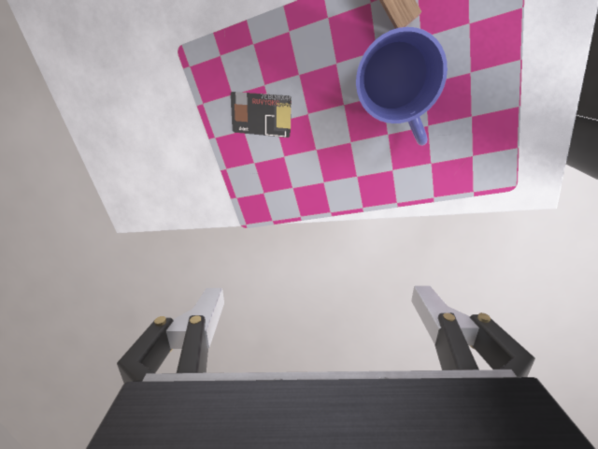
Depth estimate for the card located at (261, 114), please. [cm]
The depth is 41.1 cm.
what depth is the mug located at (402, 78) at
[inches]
Around 13.8 in.
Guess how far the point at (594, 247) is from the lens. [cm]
I'd say 116.4 cm.
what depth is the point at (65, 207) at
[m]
About 1.719 m.
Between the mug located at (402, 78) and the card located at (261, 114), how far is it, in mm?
Just about 184 mm.
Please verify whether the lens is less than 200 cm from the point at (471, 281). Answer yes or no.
yes
